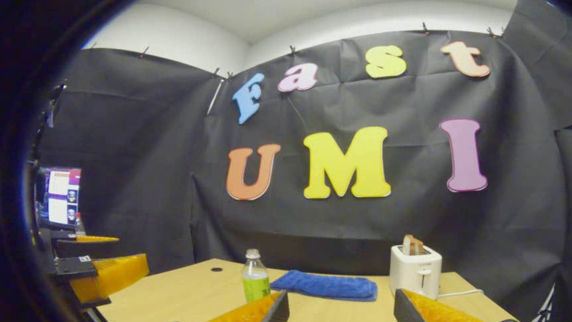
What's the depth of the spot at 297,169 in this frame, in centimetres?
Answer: 91.3
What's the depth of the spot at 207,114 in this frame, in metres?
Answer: 1.394
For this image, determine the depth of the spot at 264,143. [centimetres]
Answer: 106.5
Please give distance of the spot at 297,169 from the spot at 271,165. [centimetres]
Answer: 14.5
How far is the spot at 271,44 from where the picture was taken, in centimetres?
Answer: 195.7
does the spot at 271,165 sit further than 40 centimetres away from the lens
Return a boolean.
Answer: True
